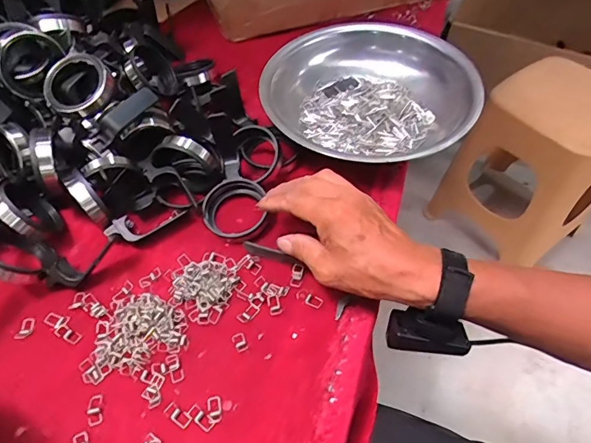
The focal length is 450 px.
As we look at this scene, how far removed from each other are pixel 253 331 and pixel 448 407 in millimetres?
750

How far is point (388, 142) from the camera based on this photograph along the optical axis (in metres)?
0.52

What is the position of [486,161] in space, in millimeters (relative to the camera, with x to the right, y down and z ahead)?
(469, -149, 1096)

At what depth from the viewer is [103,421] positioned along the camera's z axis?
367 mm

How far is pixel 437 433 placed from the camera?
1.470 feet

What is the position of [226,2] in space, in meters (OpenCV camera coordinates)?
(-0.094, -0.299, 0.608)

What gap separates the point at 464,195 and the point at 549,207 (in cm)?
17.8

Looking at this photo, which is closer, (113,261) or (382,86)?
(113,261)

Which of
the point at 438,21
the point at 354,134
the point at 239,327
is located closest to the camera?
the point at 239,327

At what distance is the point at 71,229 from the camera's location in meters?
0.49

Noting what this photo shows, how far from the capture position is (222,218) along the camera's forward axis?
0.48 m

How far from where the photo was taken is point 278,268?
448mm

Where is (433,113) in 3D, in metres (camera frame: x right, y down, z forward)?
(0.162, -0.127, 0.524)

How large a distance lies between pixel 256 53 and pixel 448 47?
279 mm

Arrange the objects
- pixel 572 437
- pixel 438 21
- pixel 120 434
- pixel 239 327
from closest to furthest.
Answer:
pixel 120 434
pixel 239 327
pixel 438 21
pixel 572 437

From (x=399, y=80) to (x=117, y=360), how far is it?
0.44m

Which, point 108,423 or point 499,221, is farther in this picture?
point 499,221

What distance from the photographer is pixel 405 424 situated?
0.45 metres

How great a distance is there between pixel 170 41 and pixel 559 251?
43.51 inches

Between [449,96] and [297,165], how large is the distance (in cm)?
18.9

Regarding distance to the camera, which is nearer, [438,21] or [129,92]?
[129,92]

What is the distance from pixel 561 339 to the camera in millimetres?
345

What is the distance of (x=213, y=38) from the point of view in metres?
0.65
